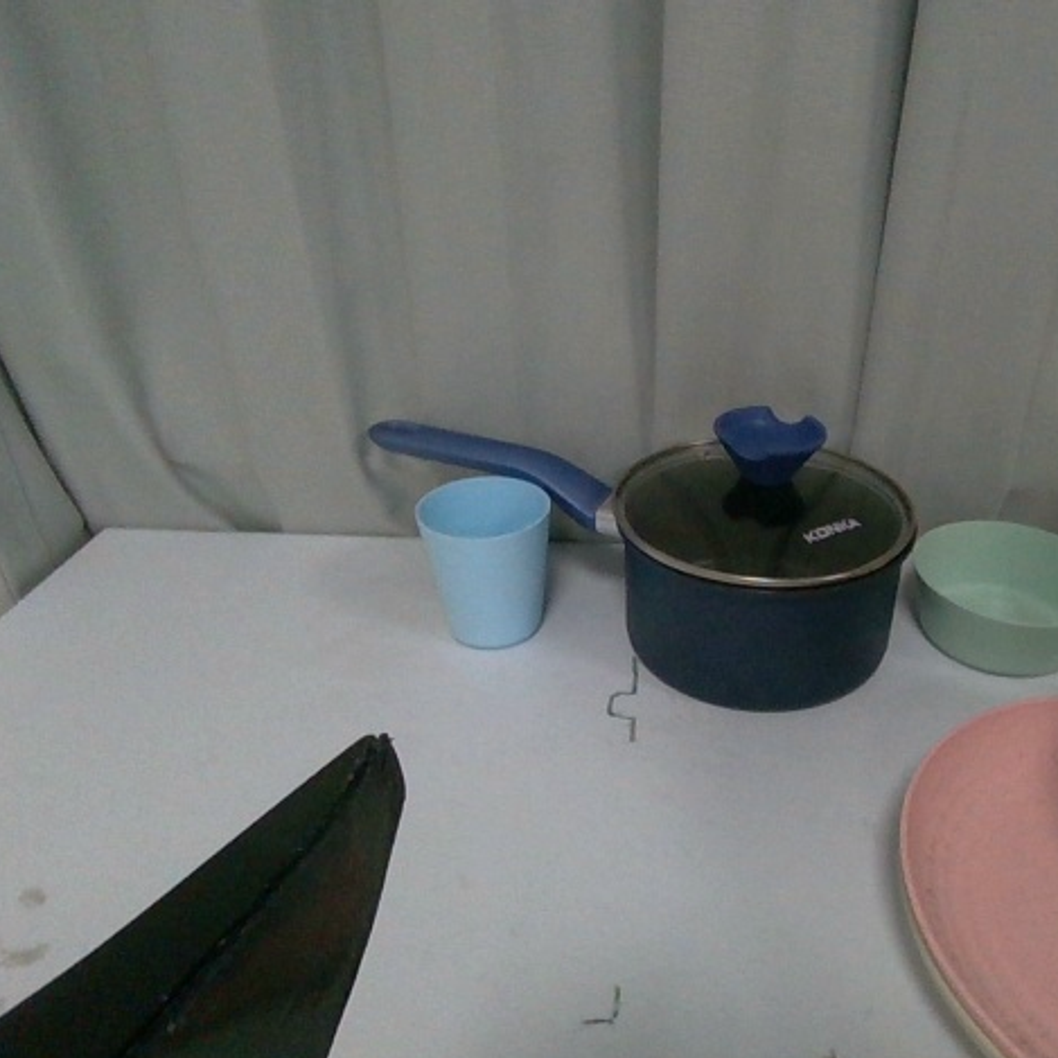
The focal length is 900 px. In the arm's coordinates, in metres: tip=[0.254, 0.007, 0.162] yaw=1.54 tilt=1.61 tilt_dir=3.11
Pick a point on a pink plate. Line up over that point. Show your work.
Pink plate: pixel (1054, 878)
Going straight down, the gripper lands: below the picture
Offset right in the picture: about 0.172 m
Offset up in the picture: about 0.204 m
Picture right, in the arm's axes = (cos(yaw), sin(yaw)) = (cos(1.54), sin(1.54)) = (0.031, 1.000)
Picture up, in the arm's axes = (-sin(yaw), cos(yaw)) = (-1.000, 0.031)
Move = offset right * picture right + offset up * picture up = 0.172 * (0.031, 1.000) + 0.204 * (-1.000, 0.031) = (-0.199, 0.178) m
New position = tip + move = (0.254, 0.007) + (-0.199, 0.178) = (0.055, 0.185) m
Distance to move = sqrt((-0.199)^2 + 0.178^2) = 0.267 m
Lined up already (within 0.02 m)? 0.267 >= 0.02, so no
